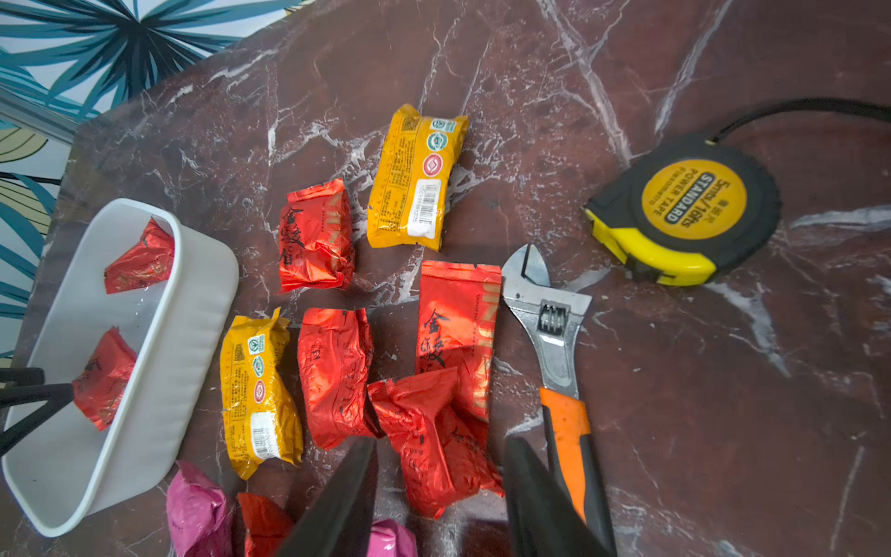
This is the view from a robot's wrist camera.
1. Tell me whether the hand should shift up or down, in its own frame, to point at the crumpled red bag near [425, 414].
down
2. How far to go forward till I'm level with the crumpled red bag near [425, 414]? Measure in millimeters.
54 mm
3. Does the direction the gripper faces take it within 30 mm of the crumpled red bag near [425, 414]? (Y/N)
N
